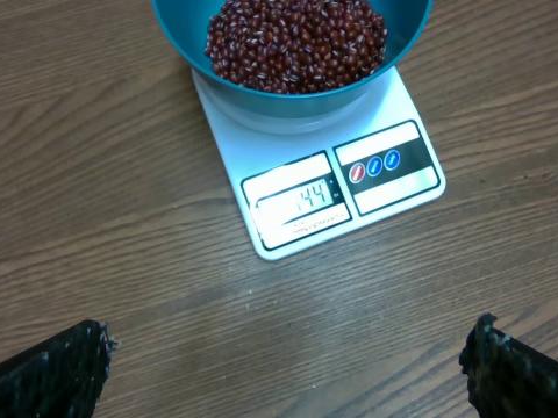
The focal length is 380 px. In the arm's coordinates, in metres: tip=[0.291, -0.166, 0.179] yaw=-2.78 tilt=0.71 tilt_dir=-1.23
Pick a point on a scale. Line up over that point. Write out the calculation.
Scale: at (328, 172)
Where the gripper would land: (284, 320)
Offset right in the picture ≈ 0.030 m
Offset up in the picture ≈ 0.106 m
Picture right, in the arm's axes = (cos(yaw), sin(yaw)) = (cos(-2.78), sin(-2.78)) = (-0.935, -0.354)
Picture up, in the arm's axes = (-sin(yaw), cos(yaw)) = (0.354, -0.935)
Move = offset right · picture right + offset up · picture up = 0.030 · (-0.935, -0.354) + 0.106 · (0.354, -0.935) = (0.009, -0.110) m
Goal = tip + move = (0.291, -0.166) + (0.009, -0.110) = (0.300, -0.276) m
Length of the move = √(0.009² + (-0.110)²) = 0.110 m
Already lined up (within 0.02 m)? 0.110 ≥ 0.02, so no
